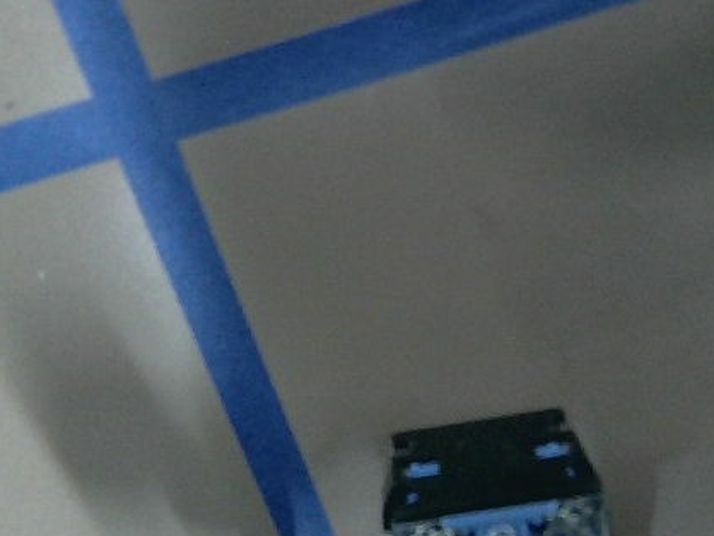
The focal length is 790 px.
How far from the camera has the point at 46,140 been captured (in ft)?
0.437

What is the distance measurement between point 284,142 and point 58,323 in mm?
52

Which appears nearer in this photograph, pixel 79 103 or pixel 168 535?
pixel 79 103

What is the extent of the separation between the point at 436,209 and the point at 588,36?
3.7 cm

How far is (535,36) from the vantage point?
125 mm

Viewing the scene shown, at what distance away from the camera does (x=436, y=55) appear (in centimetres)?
12.6

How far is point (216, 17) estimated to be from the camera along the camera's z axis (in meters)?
0.126

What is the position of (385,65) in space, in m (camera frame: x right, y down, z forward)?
(0.005, -0.032, 0.127)

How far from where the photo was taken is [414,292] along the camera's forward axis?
5.47 inches

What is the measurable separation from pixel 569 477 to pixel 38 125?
103 mm

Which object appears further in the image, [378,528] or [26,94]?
[378,528]

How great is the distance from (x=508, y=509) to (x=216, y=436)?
5.8 centimetres

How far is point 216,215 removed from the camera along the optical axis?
0.136m

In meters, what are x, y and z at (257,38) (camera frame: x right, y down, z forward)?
(-0.016, -0.036, 0.127)

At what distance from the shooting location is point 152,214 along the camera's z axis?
13.6cm

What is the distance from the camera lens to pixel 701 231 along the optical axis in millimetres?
134

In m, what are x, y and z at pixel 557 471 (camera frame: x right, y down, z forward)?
(0.033, 0.033, 0.126)

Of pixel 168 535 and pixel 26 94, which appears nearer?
pixel 26 94

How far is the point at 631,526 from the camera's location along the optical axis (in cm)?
15.2

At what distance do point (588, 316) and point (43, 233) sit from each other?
3.76 inches
